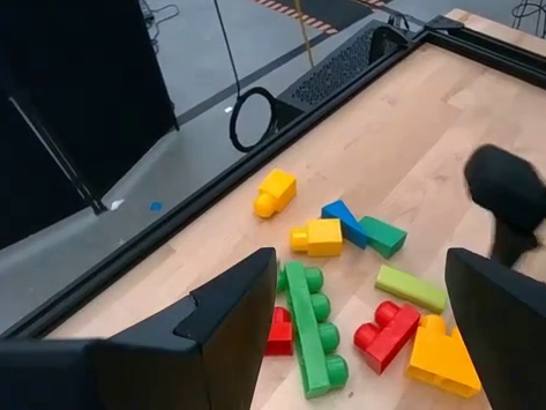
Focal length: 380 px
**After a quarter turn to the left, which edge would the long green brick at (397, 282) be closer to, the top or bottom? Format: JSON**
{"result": "top"}

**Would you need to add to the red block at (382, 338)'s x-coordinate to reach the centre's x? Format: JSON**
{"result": "no"}

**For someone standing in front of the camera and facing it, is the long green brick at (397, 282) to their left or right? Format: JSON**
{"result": "left"}

